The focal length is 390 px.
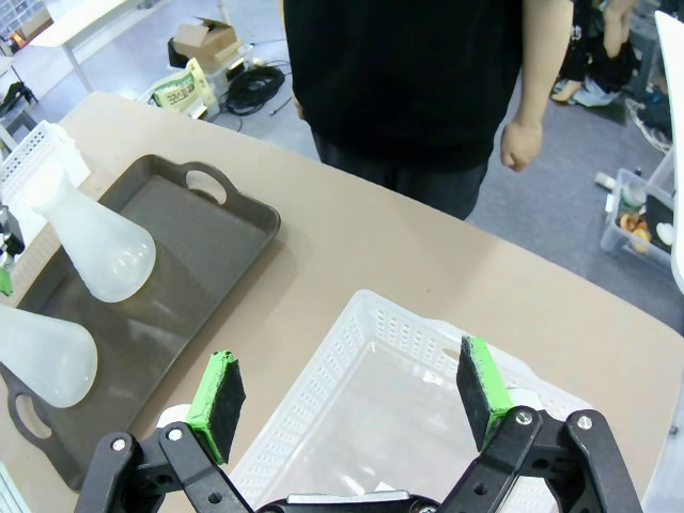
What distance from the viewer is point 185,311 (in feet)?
1.31

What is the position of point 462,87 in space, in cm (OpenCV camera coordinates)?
(14.7, -22.2, 43.3)

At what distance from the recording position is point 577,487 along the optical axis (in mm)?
73

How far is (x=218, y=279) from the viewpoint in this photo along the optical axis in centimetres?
41.4

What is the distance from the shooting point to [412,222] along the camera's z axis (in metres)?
0.42

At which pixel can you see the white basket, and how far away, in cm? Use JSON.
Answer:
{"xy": [395, 405], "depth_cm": 33.0}

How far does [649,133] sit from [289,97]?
198.6 centimetres

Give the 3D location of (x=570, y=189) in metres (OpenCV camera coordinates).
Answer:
(0.975, -0.328, 1.457)

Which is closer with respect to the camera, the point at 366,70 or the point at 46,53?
the point at 366,70

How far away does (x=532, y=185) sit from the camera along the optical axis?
149.0 centimetres

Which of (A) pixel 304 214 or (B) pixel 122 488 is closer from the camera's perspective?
(B) pixel 122 488

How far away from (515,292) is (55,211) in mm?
460

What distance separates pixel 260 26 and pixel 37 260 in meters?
2.67

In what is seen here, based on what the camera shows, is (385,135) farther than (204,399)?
Yes

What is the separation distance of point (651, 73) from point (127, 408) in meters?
2.56

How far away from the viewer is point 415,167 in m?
0.56

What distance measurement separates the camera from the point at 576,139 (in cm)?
159.3

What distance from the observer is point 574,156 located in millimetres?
1541
